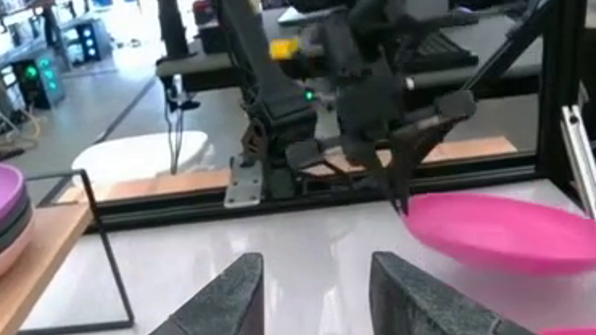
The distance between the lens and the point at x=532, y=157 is 740 millimeters.
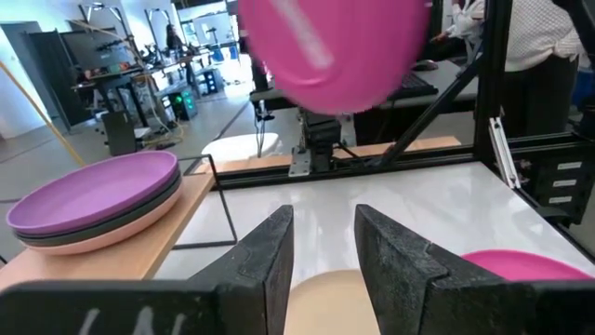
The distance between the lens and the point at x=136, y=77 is 4156 millimeters.
